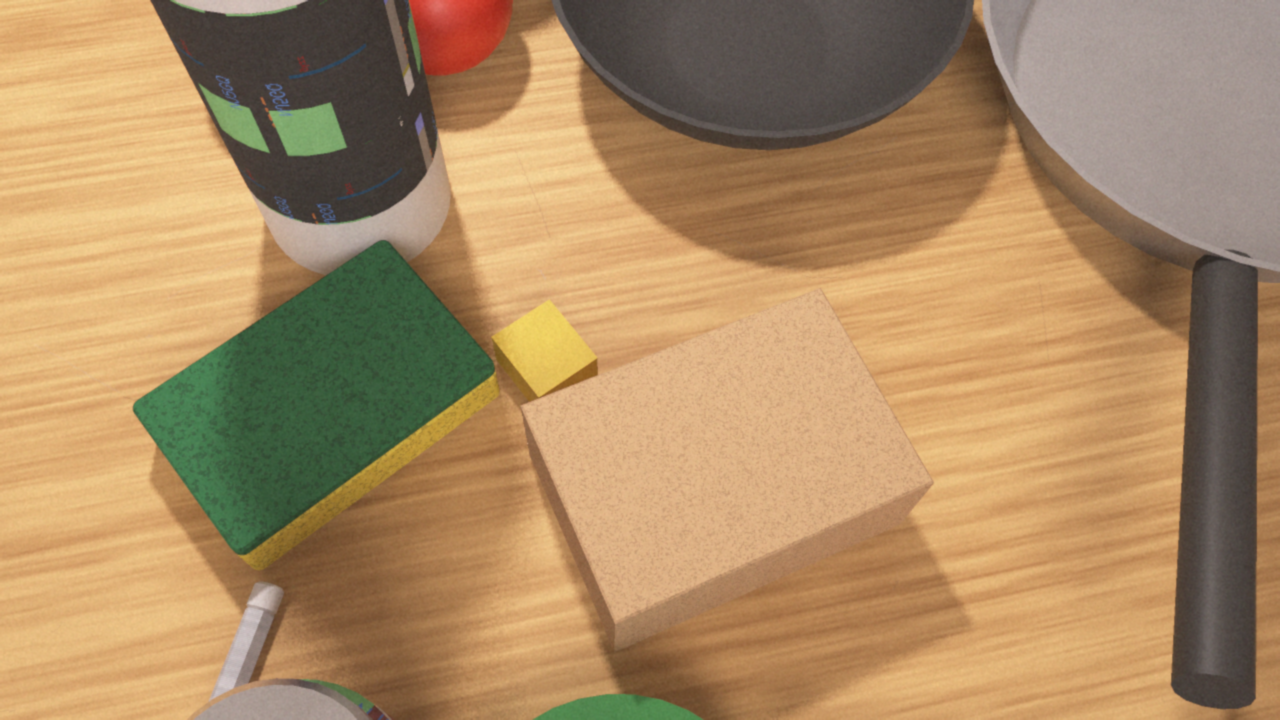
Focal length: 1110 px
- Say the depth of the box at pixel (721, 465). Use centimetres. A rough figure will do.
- 36 centimetres.
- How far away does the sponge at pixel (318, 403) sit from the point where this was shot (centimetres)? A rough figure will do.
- 39 centimetres.
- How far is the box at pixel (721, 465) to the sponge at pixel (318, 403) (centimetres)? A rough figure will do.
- 14 centimetres.
